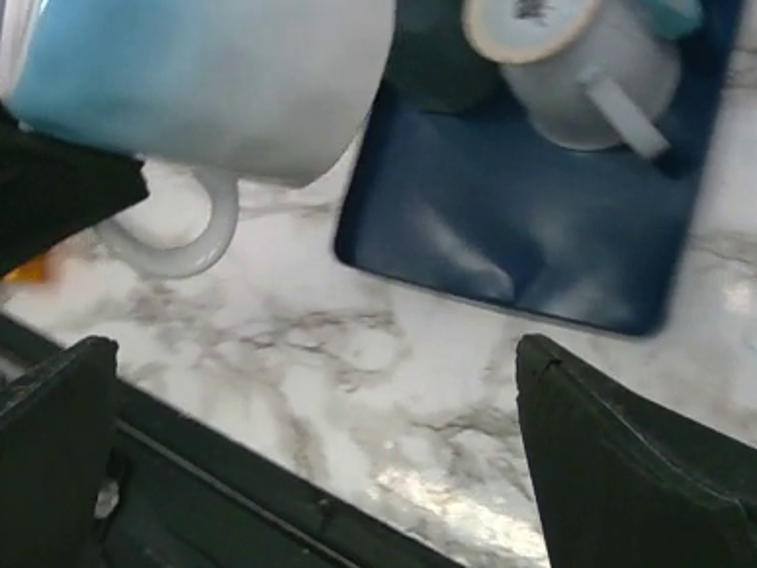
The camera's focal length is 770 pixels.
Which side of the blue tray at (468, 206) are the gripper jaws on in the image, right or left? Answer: Left.
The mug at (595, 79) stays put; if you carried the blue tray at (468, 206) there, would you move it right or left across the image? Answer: Right.
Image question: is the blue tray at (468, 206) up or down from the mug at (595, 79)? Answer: Down.
